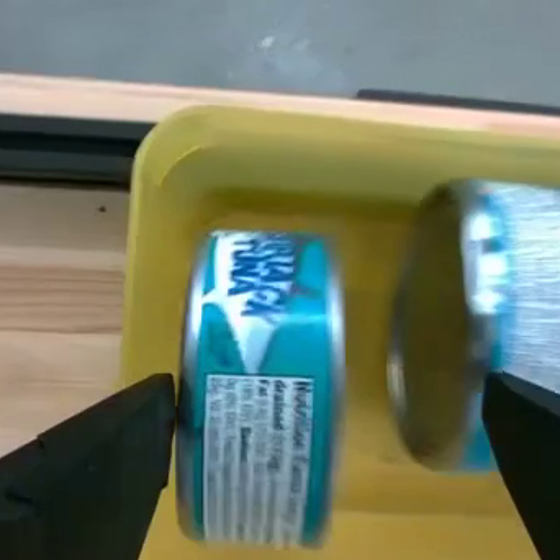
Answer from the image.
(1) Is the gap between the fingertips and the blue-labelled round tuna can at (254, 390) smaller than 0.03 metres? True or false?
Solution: True
